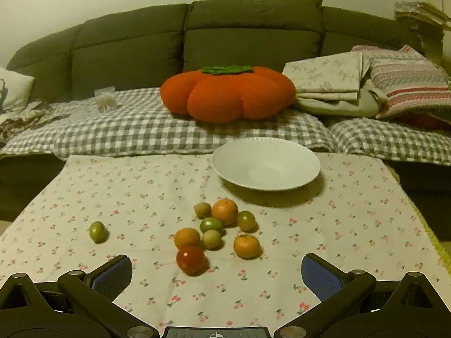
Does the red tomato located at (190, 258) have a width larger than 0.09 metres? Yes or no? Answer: no
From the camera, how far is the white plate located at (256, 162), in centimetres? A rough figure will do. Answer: Roughly 56 centimetres.
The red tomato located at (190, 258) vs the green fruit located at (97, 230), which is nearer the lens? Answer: Looks like the red tomato.
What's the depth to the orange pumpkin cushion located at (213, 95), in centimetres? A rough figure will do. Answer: I'd say 57 centimetres.
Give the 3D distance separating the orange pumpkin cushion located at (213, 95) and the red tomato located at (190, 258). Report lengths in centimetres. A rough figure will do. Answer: They're about 40 centimetres apart.
